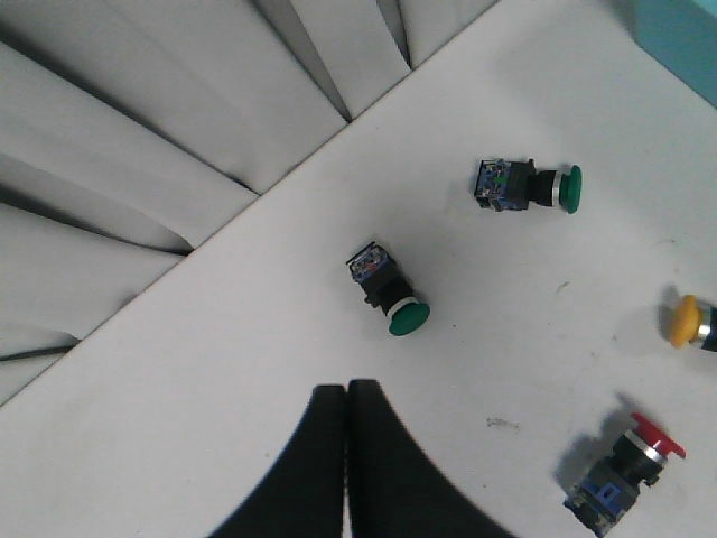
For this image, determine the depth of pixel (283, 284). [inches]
around 21 in
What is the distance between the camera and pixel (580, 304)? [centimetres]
around 43 cm
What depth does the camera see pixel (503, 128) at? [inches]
around 19 in
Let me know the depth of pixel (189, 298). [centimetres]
around 55 cm
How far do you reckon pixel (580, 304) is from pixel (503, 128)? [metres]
around 0.17 m
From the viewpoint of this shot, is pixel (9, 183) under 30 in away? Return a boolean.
true
